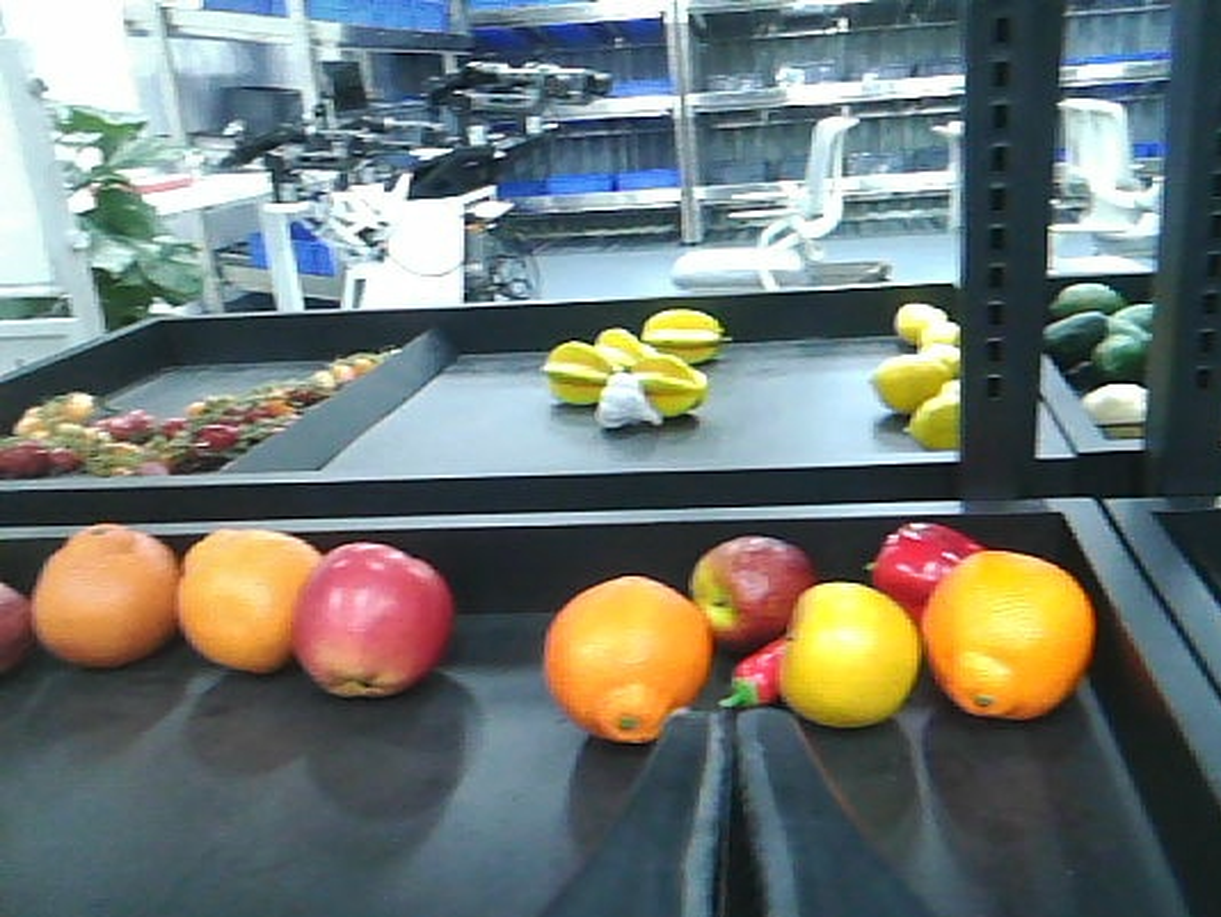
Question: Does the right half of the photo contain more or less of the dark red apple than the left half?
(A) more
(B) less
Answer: B

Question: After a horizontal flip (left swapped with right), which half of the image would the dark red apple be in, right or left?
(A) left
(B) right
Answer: B

